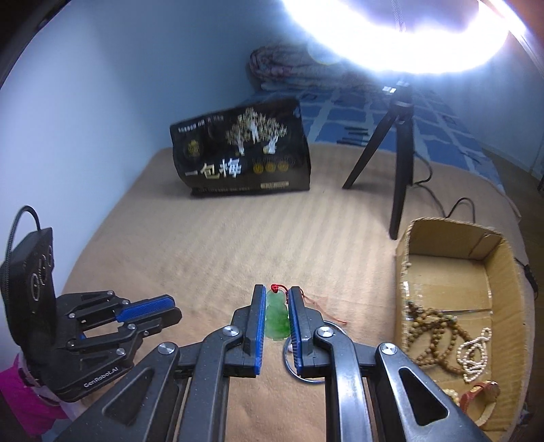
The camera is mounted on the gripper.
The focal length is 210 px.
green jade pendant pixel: (x=277, y=318)
